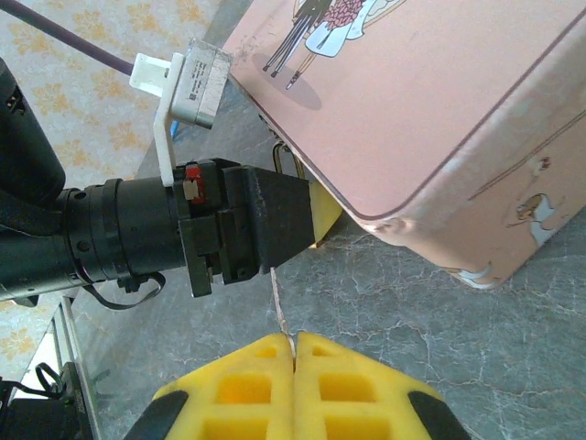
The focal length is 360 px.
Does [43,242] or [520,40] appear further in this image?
[43,242]

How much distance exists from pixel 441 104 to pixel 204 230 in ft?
0.393

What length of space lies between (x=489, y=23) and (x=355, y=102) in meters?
0.049

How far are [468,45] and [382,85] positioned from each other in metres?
0.031

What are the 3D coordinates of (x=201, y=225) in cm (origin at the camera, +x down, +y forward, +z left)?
(0.4, 17.6, 4.7)

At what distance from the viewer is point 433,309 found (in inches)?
6.89

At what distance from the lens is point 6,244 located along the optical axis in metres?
0.174

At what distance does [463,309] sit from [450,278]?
0.016 m

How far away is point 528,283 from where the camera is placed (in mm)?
150

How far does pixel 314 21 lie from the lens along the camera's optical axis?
188 mm

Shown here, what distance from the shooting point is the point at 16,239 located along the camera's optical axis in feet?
0.575

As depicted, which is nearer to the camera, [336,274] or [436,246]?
[436,246]

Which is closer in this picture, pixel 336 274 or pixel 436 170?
pixel 436 170

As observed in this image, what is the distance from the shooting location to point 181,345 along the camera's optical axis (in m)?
0.324

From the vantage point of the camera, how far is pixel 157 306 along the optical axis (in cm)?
38.6

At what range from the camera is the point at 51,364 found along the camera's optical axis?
57.1 cm

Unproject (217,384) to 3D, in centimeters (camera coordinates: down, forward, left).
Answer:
(3.2, 6.8, 1.5)

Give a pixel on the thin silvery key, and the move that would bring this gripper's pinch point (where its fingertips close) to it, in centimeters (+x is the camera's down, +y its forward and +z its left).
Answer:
(277, 298), offset (2.2, 15.8, 1.4)
